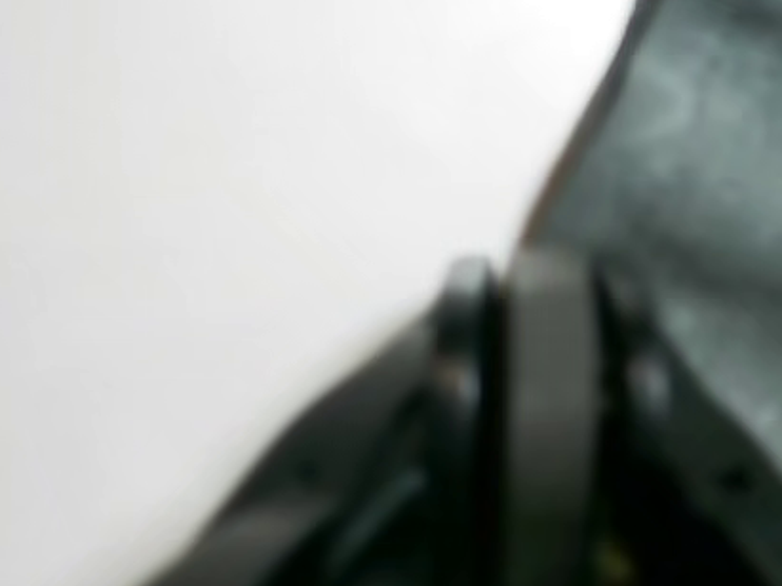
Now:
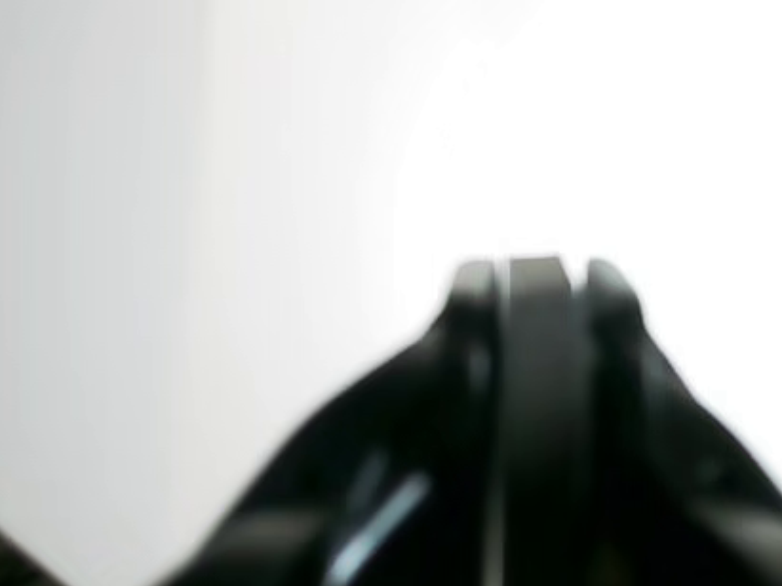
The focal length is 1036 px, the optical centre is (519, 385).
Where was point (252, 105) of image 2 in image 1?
out of view
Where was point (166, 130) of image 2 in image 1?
out of view
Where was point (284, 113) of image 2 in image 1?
out of view
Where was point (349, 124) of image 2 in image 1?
out of view
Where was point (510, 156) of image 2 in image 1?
out of view
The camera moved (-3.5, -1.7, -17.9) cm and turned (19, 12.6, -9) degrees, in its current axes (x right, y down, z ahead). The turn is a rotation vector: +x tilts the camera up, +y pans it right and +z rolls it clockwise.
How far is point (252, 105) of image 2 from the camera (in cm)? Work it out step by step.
Same point in image 1: out of view, so can't triangulate
Estimated depth ≈ 28.5 cm
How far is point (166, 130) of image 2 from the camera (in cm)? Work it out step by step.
Same point in image 1: out of view, so can't triangulate
Estimated depth ≈ 27.6 cm
